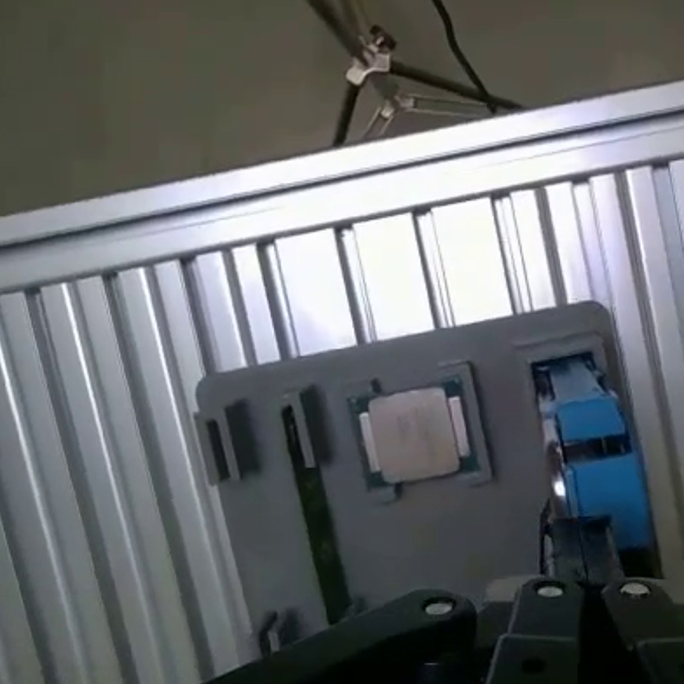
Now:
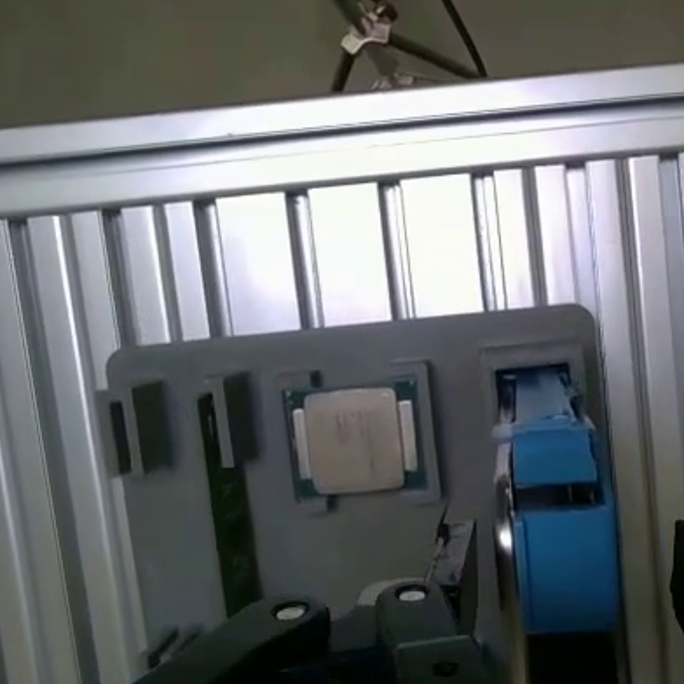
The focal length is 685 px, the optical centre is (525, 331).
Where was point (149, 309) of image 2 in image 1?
[226, 339]
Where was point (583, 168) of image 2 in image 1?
[587, 183]
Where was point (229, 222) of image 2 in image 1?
[287, 258]
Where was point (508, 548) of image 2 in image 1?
[562, 493]
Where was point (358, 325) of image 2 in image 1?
[406, 336]
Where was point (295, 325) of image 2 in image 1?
[352, 340]
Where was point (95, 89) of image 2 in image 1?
[115, 138]
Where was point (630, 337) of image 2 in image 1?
[642, 324]
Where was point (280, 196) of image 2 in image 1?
[329, 231]
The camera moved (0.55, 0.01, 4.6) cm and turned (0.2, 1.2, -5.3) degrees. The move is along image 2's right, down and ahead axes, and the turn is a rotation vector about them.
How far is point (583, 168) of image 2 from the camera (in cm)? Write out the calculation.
Match in image 1: (587, 183)
Lens distortion: small
Corrected for the turn = (587, 183) rotated by (-0.2, -1.2, 5.3) degrees = (586, 191)
Disparity in y = 191 - 168 = 23 px
Pixels from centre = 191 - 331 = -140 px
Depth = (focal length * move down - pixels from centre * move ahead) / disparity = (685 * 0.01 - (-140) * 4.6) / 23 = (6.85 - (-644)) / 23 = 650.85 / 23 = 28.3 cm
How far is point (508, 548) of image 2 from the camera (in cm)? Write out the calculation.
Match in image 1: (562, 493)
Lens distortion: small
Corrected for the turn = (562, 493) rotated by (-0.2, -1.2, 5.3) degrees = (532, 497)
Disparity in y = 497 - 548 = -51 px
Pixels from centre = 497 - 331 = 166 px
Depth = (focal length * move down - pixels from centre * move ahead) / disparity = (685 * 0.01 - 166 * 4.6) / (-51) = (6.85 - 763.6) / (-51) = -756.75 / (-51) = 14.8 cm
